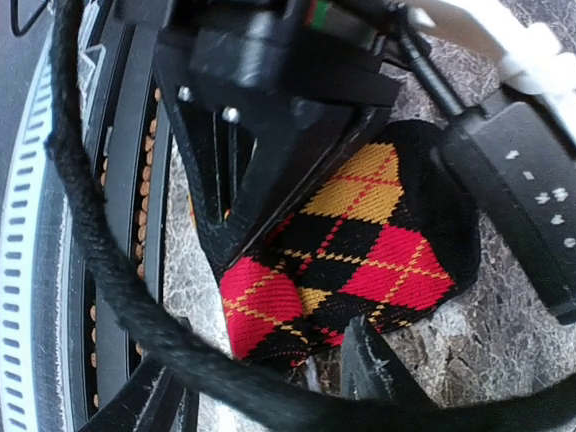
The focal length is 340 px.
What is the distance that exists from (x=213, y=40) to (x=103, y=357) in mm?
160

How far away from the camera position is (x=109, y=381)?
0.471 ft

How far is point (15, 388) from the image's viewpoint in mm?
143

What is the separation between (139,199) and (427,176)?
13.8 cm

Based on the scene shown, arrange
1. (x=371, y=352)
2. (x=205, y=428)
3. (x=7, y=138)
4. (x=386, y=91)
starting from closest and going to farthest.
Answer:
1. (x=371, y=352)
2. (x=386, y=91)
3. (x=205, y=428)
4. (x=7, y=138)

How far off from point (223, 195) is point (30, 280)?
13.6cm

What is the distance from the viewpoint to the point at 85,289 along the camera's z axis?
156 millimetres

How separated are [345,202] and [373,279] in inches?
1.28

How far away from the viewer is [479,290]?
134mm

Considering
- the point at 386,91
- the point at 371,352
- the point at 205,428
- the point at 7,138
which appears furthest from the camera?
the point at 7,138

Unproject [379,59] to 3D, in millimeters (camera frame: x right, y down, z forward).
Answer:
(23, -38, 76)

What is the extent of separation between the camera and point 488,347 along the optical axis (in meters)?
0.128

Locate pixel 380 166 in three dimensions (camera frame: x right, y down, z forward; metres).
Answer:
(0.038, -0.020, 0.137)

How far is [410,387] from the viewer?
0.052 metres

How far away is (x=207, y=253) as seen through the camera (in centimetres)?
13.0

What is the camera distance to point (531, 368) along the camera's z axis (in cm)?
12.2

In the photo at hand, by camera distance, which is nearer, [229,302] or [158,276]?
[229,302]

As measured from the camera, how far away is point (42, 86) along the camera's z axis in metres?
0.188

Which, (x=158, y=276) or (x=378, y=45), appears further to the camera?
(x=158, y=276)

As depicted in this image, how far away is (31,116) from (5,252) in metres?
0.095

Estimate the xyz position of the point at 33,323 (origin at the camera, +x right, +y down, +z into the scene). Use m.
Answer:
(-0.144, 0.062, 0.151)

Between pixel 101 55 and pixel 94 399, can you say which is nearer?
pixel 94 399

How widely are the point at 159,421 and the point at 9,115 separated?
0.256 metres
